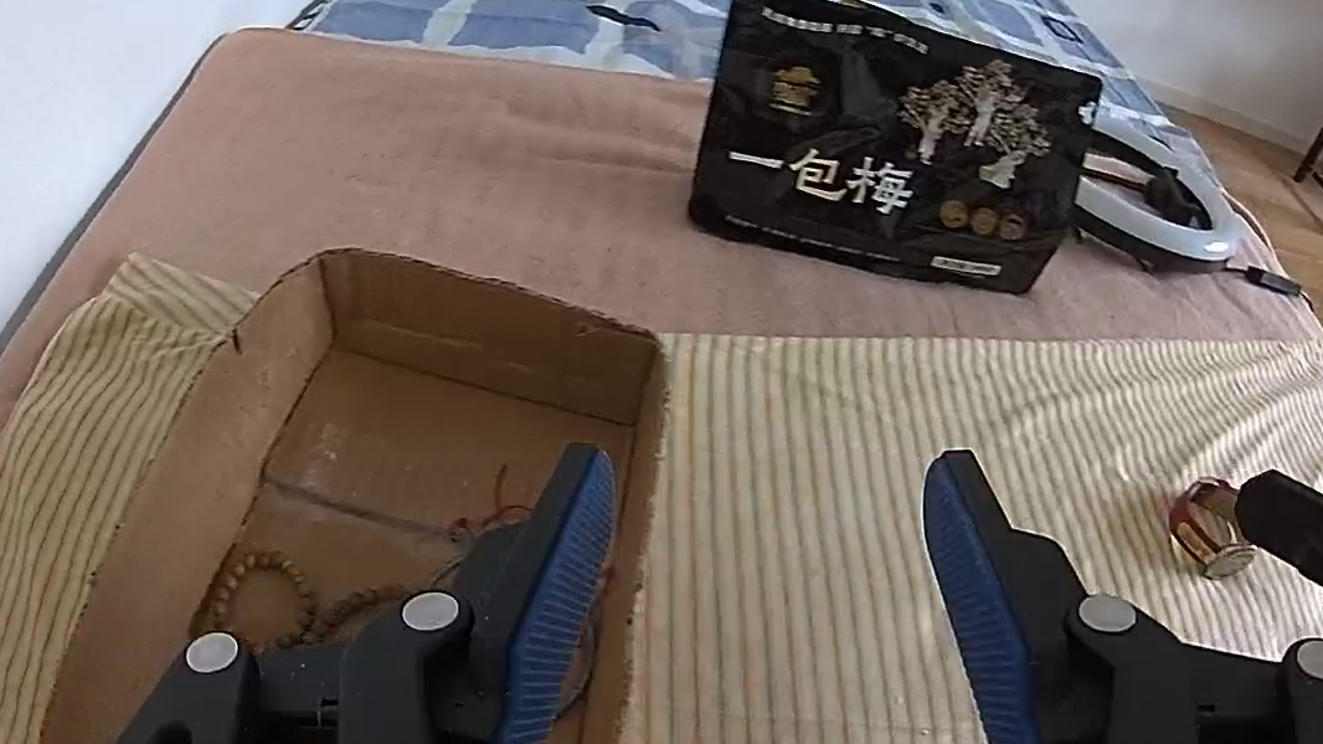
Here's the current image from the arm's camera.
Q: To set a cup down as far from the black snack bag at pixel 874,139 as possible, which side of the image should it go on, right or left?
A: Left.
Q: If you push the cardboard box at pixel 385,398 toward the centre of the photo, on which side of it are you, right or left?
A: Left.
